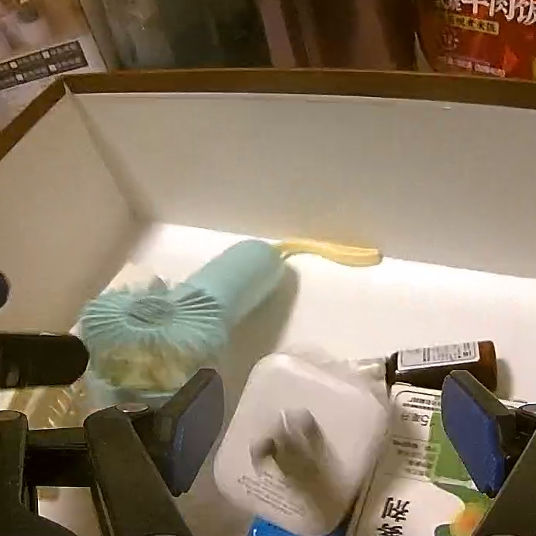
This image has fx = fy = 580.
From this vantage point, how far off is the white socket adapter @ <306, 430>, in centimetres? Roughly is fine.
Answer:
19 centimetres.
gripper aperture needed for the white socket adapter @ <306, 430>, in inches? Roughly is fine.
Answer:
2 inches.
